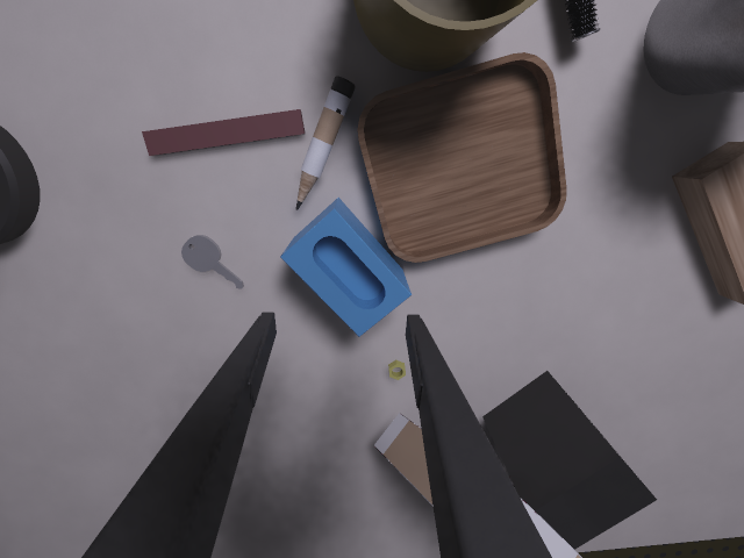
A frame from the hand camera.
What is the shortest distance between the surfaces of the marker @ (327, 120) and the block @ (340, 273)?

1.2 cm

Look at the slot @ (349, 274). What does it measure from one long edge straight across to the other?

2.2 cm

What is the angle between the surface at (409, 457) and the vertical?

0°

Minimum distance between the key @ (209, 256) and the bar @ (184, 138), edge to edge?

5.6 cm

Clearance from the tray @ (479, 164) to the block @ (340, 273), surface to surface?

0.5 cm

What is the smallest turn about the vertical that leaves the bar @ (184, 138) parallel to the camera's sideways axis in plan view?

8°

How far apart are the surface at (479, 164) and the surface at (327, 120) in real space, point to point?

10.4 cm

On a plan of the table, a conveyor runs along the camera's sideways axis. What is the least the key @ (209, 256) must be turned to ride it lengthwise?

45°

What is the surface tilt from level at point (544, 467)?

90°

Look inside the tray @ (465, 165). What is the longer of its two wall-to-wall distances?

11.6 cm

